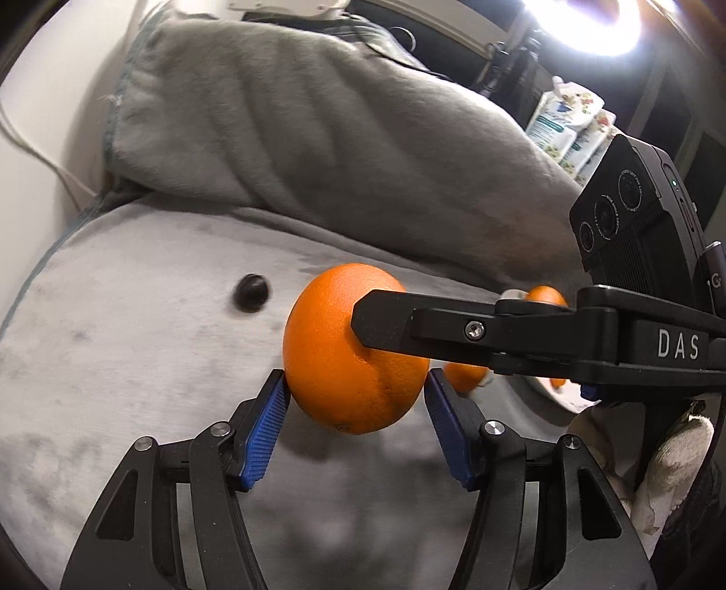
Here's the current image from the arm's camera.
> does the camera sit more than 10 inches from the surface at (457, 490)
no
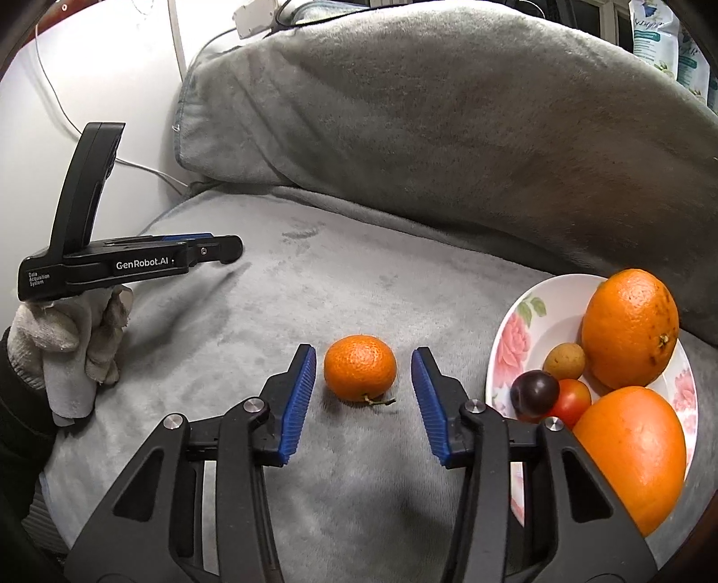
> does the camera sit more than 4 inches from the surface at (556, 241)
yes
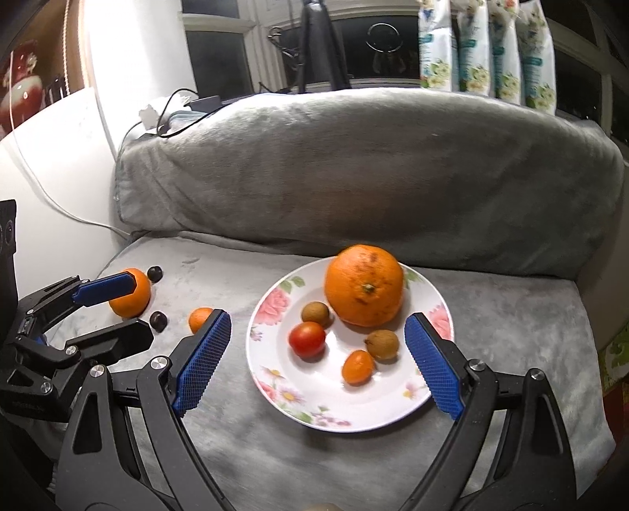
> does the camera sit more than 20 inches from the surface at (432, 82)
no
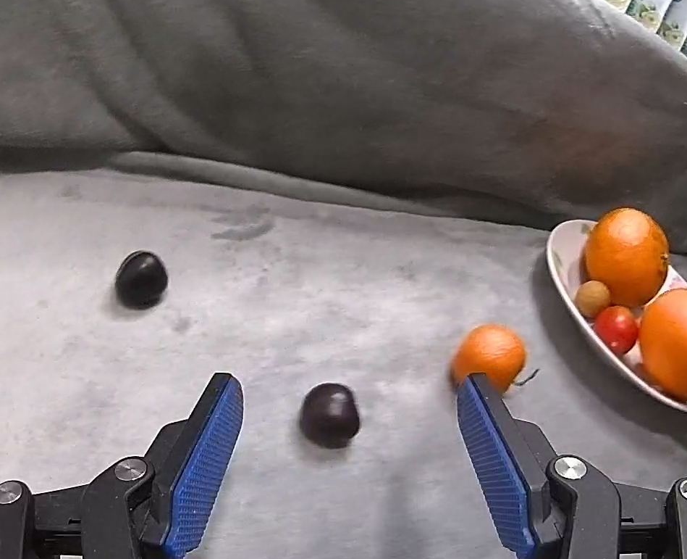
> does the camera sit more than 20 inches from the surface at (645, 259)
no
